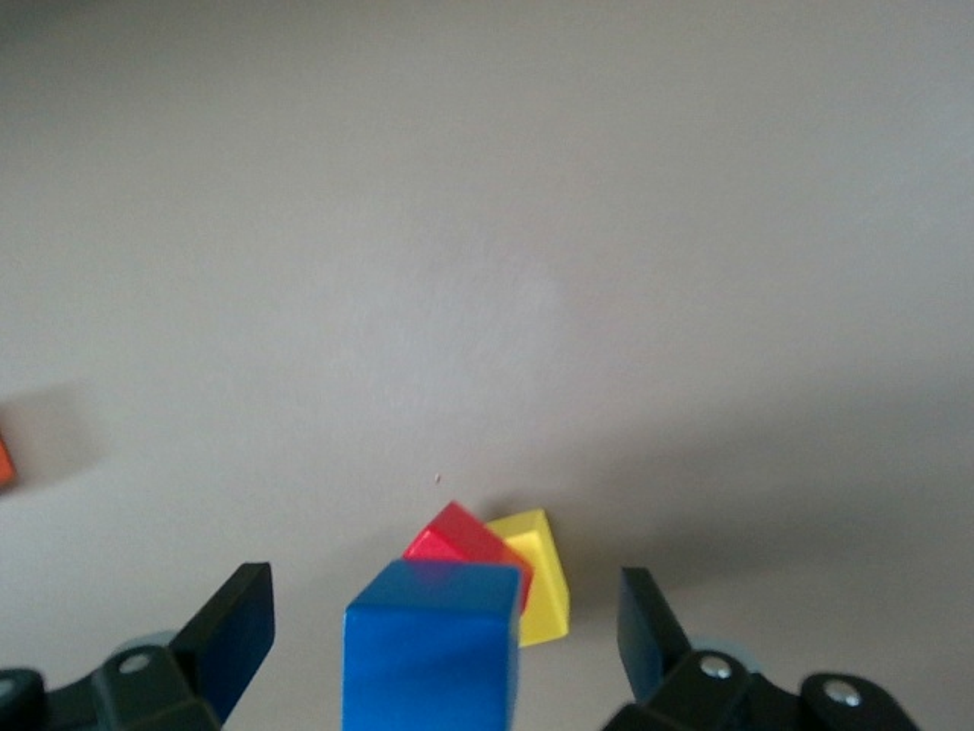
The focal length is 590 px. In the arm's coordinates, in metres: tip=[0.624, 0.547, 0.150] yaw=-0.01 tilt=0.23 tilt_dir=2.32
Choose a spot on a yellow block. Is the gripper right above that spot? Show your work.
Yellow block: pixel (541, 576)
Where the gripper would land: (452, 582)
Offset right in the picture ≈ 0.016 m
Offset up in the picture ≈ -0.030 m
Picture right, in the arm's axes = (cos(yaw), sin(yaw)) = (cos(-0.01), sin(-0.01)) = (1.000, -0.010)
Picture up, in the arm's axes = (-sin(yaw), cos(yaw)) = (0.010, 1.000)
Move = offset right × picture right + offset up × picture up = 0.016 × (1.000, -0.010) + (-0.030) × (0.010, 1.000) = (0.016, -0.030) m
New position = tip + move = (0.624, 0.547) + (0.016, -0.030) = (0.640, 0.517) m
Length of the move = √(0.016² + (-0.030)²) = 0.034 m
Lined up (within 0.02 m)? 0.034 ≥ 0.02, so no
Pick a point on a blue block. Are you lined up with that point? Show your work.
Blue block: pixel (434, 648)
Where the gripper would land: (452, 582)
Offset right in the picture ≈ -0.002 m
Offset up in the picture ≈ -0.013 m
Picture right, in the arm's axes = (cos(yaw), sin(yaw)) = (cos(-0.01), sin(-0.01)) = (1.000, -0.010)
Picture up, in the arm's axes = (-sin(yaw), cos(yaw)) = (0.010, 1.000)
Move = offset right × picture right + offset up × picture up = -0.002 × (1.000, -0.010) + (-0.013) × (0.010, 1.000) = (-0.002, -0.013) m
New position = tip + move = (0.624, 0.547) + (-0.002, -0.013) = (0.622, 0.534) m
Length of the move = √((-0.002)² + (-0.013)²) = 0.013 m
Lined up (within 0.02 m)? 0.013 < 0.02, so yes
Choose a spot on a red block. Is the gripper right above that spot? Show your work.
Red block: pixel (458, 542)
Where the gripper would land: (452, 582)
Offset right in the picture ≈ -0.012 m
Offset up in the picture ≈ -0.005 m (measured parallel to the ground, though from here the point appears above the landing spot)
Picture right, in the arm's axes = (cos(yaw), sin(yaw)) = (cos(-0.01), sin(-0.01)) = (1.000, -0.010)
Picture up, in the arm's axes = (-sin(yaw), cos(yaw)) = (0.010, 1.000)
Move = offset right × picture right + offset up × picture up = -0.012 × (1.000, -0.010) + (-0.005) × (0.010, 1.000) = (-0.012, -0.005) m
New position = tip + move = (0.624, 0.547) + (-0.012, -0.005) = (0.612, 0.542) m
Length of the move = √((-0.012)² + (-0.005)²) = 0.013 m
Lined up (within 0.02 m)? 0.013 < 0.02, so yes
